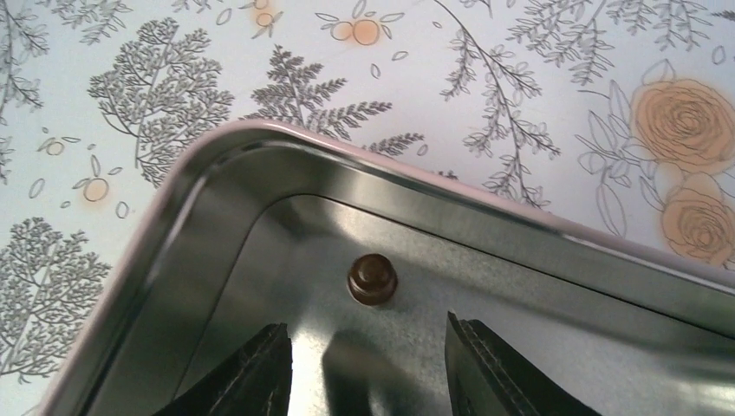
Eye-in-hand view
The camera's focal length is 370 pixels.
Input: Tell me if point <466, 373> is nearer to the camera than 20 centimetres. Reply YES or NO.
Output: YES
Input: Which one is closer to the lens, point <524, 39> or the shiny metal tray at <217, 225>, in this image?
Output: the shiny metal tray at <217, 225>
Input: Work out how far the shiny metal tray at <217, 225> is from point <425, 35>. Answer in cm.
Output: Looks like 11.3 centimetres.
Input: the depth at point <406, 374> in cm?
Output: It's roughly 11.7 centimetres from the lens.
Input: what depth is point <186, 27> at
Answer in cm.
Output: I'd say 15.7 centimetres.
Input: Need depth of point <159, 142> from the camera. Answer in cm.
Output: Close to 14.2 centimetres.
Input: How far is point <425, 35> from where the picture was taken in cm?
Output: Its depth is about 15.4 centimetres.
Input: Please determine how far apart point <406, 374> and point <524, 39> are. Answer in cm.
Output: Roughly 13.8 centimetres in a straight line.
